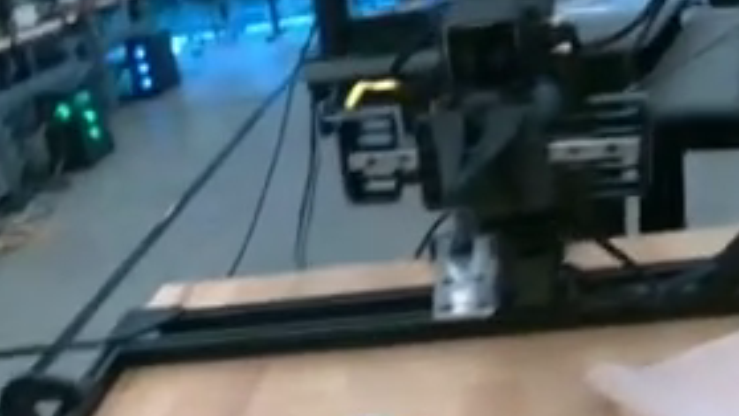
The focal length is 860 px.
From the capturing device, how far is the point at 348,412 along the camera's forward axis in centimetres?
62.7

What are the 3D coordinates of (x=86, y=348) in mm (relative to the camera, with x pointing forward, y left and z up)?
(2786, 953, -468)

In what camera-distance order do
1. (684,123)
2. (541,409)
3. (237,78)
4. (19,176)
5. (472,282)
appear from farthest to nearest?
(237,78)
(19,176)
(684,123)
(472,282)
(541,409)

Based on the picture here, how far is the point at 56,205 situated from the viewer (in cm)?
439.6

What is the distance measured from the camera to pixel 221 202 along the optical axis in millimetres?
3961

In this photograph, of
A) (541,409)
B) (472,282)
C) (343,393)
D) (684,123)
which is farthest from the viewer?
(684,123)

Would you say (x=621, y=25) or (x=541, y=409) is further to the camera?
(x=621, y=25)

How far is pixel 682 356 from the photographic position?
606 mm

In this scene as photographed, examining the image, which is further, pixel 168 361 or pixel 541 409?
pixel 168 361

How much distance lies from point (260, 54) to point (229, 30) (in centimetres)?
24.7

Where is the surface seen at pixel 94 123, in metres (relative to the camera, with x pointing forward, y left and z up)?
(4.910, 1.582, 0.480)

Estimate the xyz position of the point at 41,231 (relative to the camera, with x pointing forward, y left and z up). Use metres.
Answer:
(4.016, 1.571, -0.112)

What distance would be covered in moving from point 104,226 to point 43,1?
66.92 inches

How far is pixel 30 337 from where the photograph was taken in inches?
115.76

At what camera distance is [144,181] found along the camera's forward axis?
4.55 m

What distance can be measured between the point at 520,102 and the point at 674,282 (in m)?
0.27

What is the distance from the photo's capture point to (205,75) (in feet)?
18.19

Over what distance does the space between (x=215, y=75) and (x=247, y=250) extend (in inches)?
98.35

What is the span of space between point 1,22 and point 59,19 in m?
0.37

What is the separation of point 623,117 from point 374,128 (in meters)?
0.15

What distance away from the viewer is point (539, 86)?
0.53m

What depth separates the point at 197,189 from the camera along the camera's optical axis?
409.8 centimetres

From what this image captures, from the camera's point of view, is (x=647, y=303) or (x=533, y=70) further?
(x=647, y=303)
